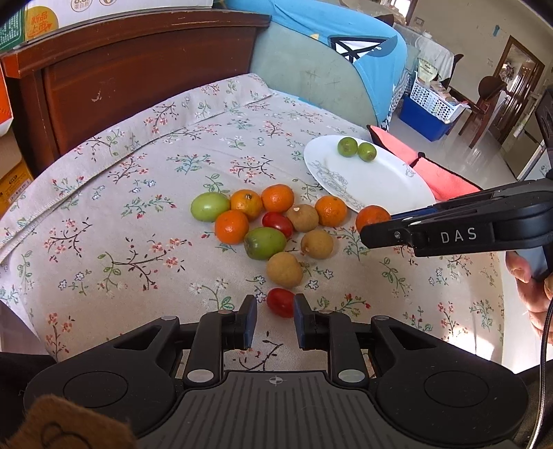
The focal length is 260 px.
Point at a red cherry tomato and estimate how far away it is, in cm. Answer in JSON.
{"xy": [280, 302], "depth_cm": 18.6}
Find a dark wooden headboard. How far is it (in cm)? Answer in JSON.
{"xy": [138, 79], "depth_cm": 26.6}
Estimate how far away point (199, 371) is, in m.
0.062
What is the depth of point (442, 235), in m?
0.114
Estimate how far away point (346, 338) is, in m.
0.081
